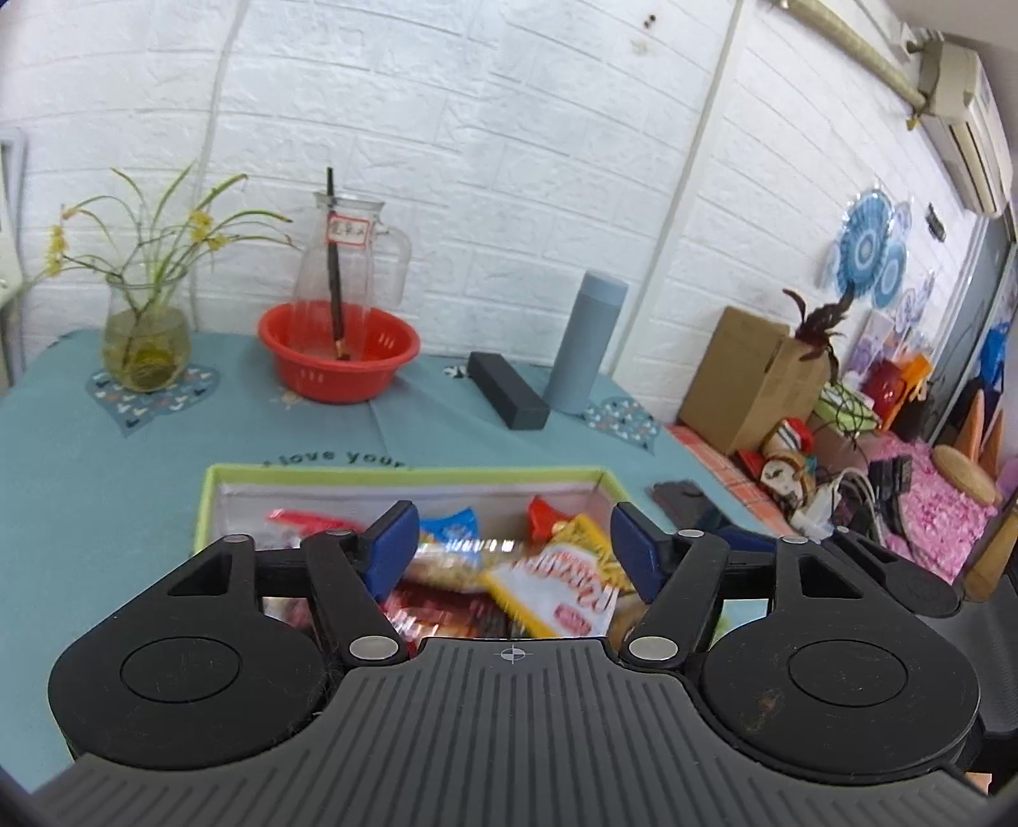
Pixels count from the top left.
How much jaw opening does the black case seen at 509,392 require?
Approx. 53 millimetres.
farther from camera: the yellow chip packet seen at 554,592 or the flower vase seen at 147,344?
The flower vase.
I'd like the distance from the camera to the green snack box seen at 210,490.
Approx. 215 millimetres.
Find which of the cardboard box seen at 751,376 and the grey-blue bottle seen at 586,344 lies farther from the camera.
The cardboard box.
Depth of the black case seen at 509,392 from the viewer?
Approx. 562 millimetres.
